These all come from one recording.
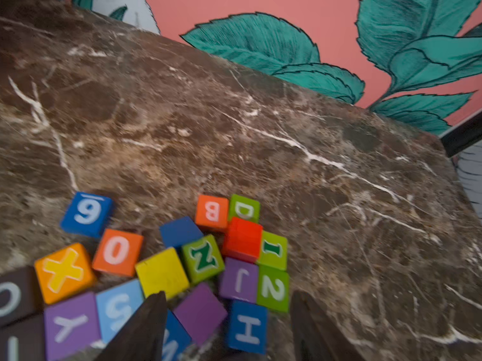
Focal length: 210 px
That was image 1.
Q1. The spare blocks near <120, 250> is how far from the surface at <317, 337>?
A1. Roughly 15.0 cm

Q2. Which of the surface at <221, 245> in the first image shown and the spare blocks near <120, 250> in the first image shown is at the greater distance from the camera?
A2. The surface at <221, 245> in the first image shown

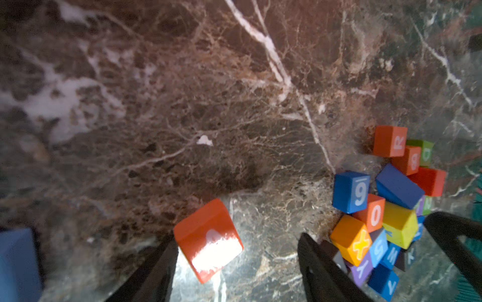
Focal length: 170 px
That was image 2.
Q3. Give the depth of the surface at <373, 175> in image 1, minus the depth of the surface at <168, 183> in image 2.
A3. 23.4 cm

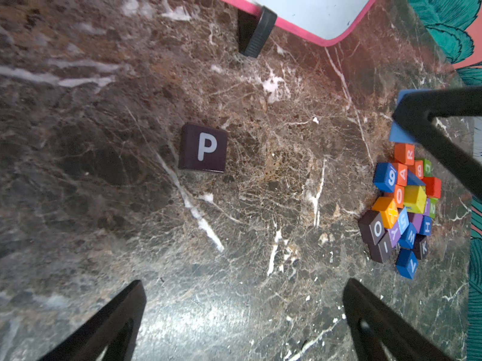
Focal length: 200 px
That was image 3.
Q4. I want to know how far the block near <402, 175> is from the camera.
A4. Roughly 29.3 cm

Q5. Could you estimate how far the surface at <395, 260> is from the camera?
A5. Roughly 31.6 cm

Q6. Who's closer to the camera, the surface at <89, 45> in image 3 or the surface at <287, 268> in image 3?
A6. The surface at <89, 45> in image 3

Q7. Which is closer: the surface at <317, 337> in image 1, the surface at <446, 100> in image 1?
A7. The surface at <317, 337> in image 1

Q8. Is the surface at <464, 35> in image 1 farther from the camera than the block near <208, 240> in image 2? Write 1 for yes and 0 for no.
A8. 1

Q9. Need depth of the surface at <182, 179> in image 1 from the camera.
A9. Roughly 22.5 cm

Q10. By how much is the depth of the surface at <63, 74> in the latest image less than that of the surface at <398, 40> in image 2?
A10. 7.0 cm

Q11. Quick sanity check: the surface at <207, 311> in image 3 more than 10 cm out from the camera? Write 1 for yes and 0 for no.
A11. 1

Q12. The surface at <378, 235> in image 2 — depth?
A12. Roughly 17.4 cm

